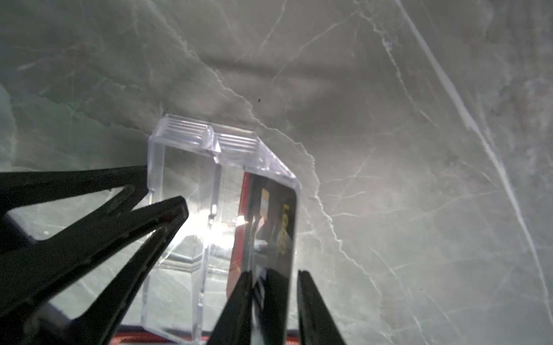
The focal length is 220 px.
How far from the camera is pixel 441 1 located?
0.392 feet

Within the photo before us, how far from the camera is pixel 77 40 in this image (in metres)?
0.12

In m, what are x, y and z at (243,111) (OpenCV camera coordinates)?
(-0.020, -0.036, 0.137)

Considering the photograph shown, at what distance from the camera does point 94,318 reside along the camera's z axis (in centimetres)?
9.5

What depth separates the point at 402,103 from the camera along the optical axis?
13.6cm

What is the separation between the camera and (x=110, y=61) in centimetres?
12.9

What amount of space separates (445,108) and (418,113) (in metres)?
0.02

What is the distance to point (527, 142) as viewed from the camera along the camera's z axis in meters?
0.14

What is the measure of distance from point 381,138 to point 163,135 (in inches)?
5.43

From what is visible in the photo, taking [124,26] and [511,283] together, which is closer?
[124,26]

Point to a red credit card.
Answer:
(238, 238)

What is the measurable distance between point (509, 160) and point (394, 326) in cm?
14.2

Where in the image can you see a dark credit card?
(280, 232)

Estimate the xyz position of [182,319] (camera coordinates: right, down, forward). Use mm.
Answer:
(-76, 109, 187)

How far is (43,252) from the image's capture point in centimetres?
7.9

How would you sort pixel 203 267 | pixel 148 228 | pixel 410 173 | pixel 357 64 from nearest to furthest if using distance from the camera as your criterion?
pixel 148 228
pixel 357 64
pixel 410 173
pixel 203 267

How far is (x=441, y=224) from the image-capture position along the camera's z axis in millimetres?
161

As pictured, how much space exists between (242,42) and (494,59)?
0.483 ft

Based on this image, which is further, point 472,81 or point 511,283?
point 511,283
